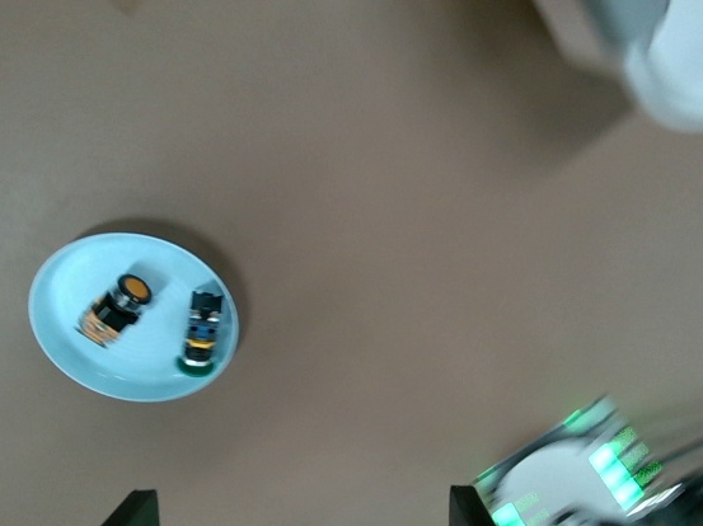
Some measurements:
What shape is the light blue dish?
The light blue dish is round.

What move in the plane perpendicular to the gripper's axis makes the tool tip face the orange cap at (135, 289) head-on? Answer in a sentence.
The offset is 17.2 cm left and 5.7 cm up.

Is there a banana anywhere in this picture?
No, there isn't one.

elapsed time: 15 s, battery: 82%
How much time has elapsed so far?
So far, 15 seconds have elapsed.

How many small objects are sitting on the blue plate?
There are two small objects on the plate.

